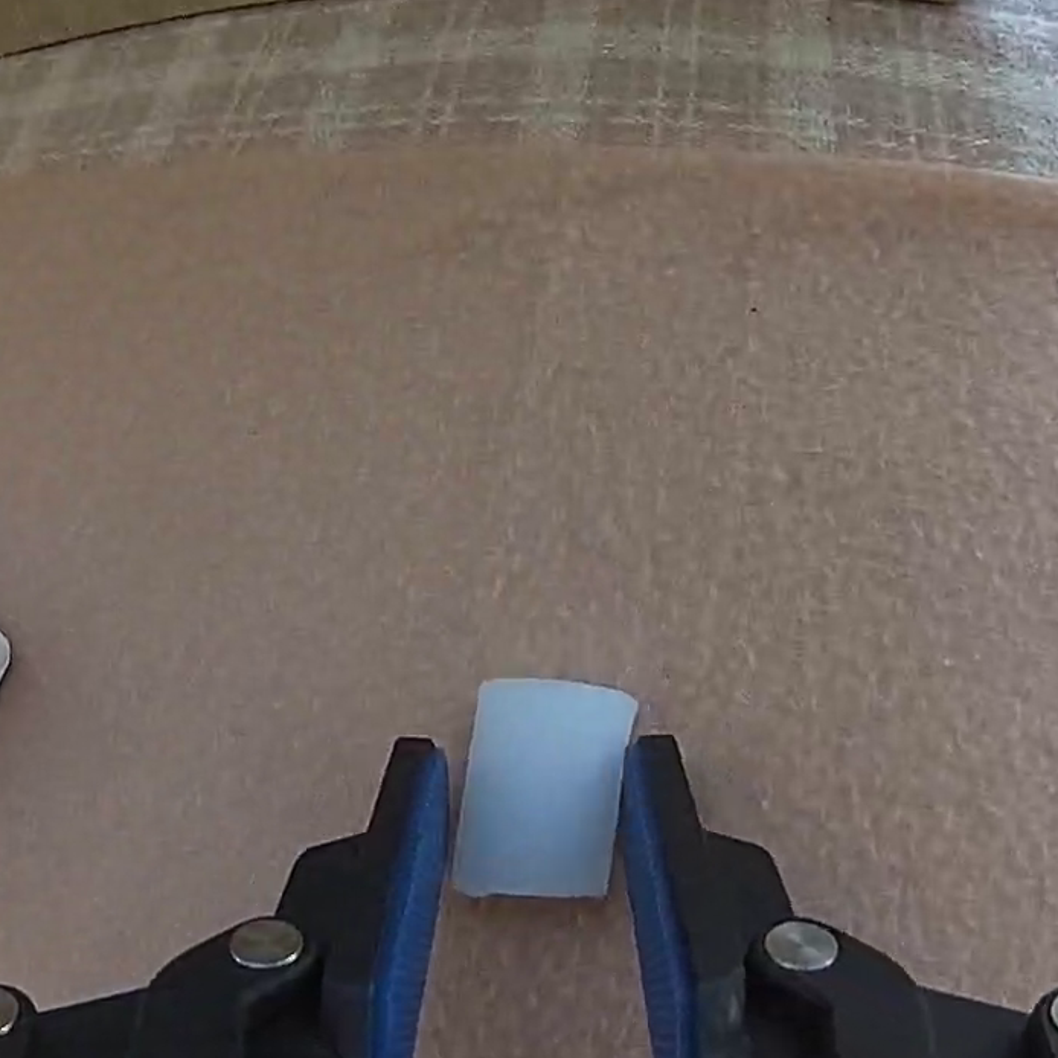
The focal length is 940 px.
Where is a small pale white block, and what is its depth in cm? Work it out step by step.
Pixel: (538, 817)
Edges: (526, 895), (561, 680)
Apparent span = √((561 − 526)² + (895 − 680)²) = 218 px
True span ≈ 2.9 cm
Depth = focal length × true span ÷ apparent span = 940 × 2.9 ÷ 218 = 12.5 cm
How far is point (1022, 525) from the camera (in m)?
0.128
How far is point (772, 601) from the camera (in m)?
0.132
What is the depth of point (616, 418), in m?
0.147
